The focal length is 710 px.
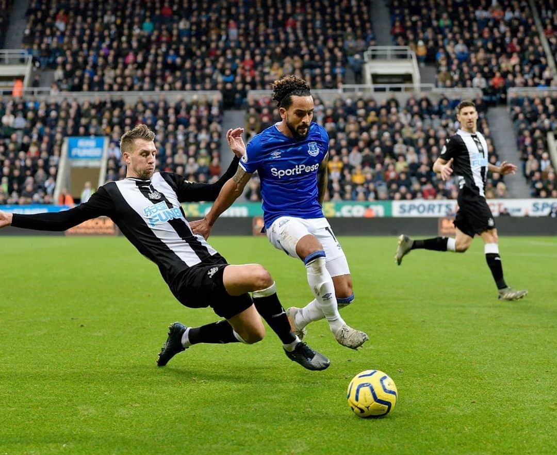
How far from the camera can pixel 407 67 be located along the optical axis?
34281 mm

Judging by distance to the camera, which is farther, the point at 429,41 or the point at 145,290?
the point at 429,41

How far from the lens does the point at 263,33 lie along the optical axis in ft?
115

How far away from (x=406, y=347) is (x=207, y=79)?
2728 centimetres

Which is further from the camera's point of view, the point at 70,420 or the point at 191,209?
the point at 191,209

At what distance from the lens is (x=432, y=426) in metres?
3.83

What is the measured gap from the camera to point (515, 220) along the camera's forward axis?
24375 mm

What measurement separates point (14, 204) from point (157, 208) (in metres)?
23.6

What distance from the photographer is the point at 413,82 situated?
33750mm

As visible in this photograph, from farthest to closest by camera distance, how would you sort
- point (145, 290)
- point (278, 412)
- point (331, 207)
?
point (331, 207), point (145, 290), point (278, 412)

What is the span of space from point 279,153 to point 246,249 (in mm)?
12072

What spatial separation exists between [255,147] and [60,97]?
27.7 m

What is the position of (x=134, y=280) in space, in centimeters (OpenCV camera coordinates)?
(-233, 86, 1148)

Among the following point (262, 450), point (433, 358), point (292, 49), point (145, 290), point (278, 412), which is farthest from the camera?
point (292, 49)

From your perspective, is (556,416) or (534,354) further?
(534,354)

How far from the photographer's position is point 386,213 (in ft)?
83.5

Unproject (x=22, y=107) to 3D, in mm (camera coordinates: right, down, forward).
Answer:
(-11111, -5225, 30859)

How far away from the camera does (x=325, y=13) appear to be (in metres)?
36.0

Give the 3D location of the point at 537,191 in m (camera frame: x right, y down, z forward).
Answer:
(9.51, -1.32, 26.09)

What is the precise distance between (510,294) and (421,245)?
59.2 inches

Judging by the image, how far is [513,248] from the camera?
18.5m

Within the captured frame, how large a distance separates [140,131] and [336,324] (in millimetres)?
2035

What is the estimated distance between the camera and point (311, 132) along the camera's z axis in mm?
6129
